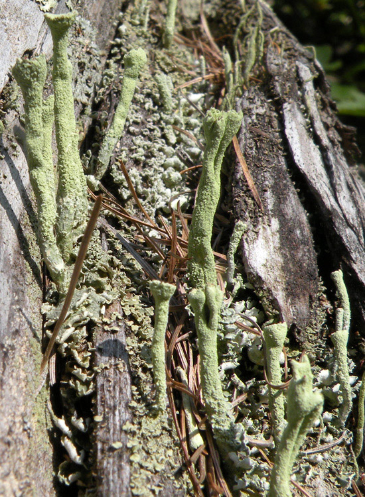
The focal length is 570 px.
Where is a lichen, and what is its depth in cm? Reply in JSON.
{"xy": [66, 140], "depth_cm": 8.0}
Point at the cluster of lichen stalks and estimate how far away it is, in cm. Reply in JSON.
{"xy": [70, 169], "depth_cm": 8.1}
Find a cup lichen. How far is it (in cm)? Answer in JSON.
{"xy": [206, 278], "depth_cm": 8.2}
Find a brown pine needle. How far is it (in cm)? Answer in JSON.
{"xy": [73, 278], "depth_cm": 7.4}
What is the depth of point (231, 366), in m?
0.081
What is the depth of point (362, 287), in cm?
9.1
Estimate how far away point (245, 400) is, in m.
0.081
